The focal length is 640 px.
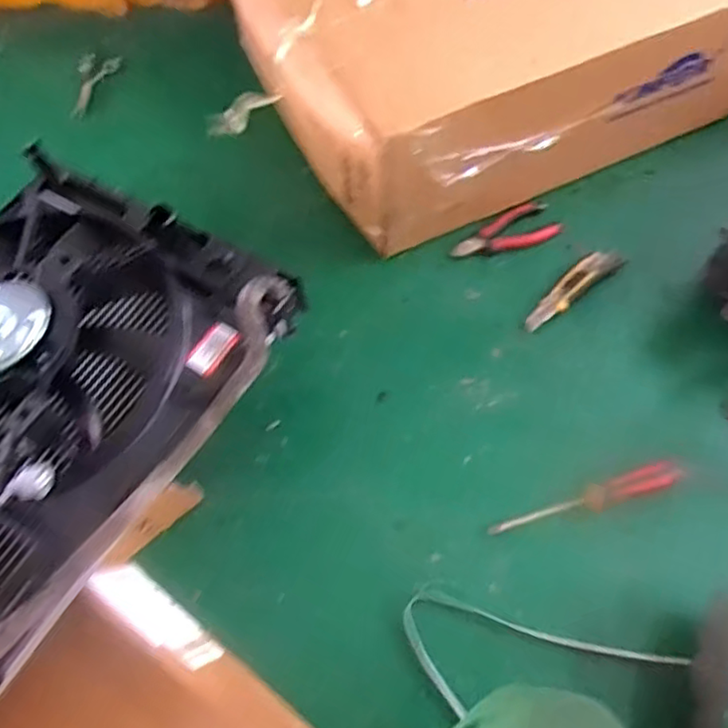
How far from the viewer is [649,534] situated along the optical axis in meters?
0.69

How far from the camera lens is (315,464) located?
764mm

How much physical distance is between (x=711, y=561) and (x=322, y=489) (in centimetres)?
42.8

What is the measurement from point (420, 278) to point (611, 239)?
0.26 meters

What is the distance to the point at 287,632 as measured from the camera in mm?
691

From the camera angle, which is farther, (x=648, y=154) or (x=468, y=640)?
(x=648, y=154)

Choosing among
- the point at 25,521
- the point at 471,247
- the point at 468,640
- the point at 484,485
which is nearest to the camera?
the point at 25,521

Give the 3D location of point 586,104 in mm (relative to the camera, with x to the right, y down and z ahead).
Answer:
(280, -326, 799)

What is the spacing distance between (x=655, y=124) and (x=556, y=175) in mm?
165

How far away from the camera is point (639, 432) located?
0.77m

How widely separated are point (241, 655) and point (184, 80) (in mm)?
811

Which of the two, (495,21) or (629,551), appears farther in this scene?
(495,21)

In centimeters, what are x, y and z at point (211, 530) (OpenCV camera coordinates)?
(-17.4, 19.1, 72.7)

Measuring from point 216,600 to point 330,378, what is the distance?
28.8 cm

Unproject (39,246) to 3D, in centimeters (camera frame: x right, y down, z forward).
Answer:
(-34.9, -12.6, 68.5)

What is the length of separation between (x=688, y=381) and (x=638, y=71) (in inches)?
15.48

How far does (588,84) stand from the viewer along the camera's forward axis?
0.78 metres

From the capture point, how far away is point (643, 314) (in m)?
0.82

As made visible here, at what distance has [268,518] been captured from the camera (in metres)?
0.74

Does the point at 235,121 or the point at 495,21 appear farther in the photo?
the point at 235,121

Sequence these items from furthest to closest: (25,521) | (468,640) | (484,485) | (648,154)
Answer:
(648,154), (484,485), (468,640), (25,521)

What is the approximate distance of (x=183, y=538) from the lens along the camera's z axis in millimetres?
721

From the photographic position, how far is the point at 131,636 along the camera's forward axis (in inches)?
23.14
